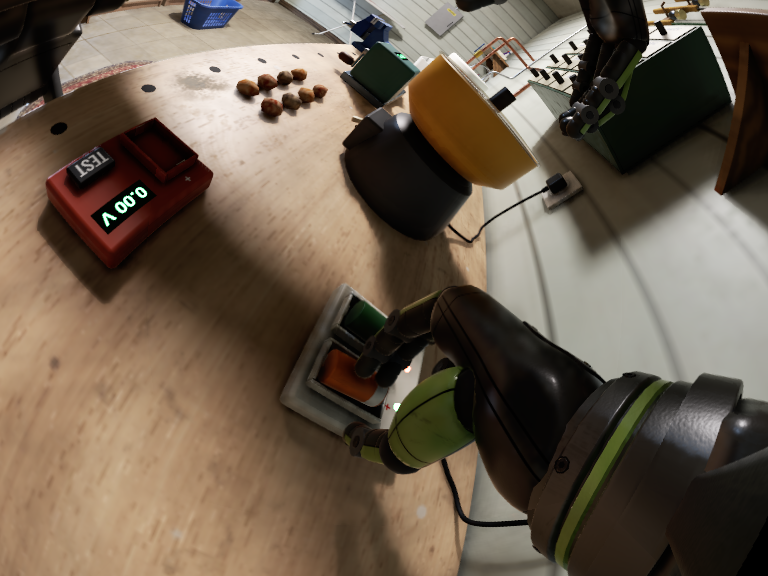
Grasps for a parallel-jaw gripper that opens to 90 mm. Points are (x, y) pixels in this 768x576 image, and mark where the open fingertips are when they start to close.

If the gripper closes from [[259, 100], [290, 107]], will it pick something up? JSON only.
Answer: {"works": false, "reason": "misses"}

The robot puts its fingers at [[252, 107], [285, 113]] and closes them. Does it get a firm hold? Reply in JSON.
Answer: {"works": true}

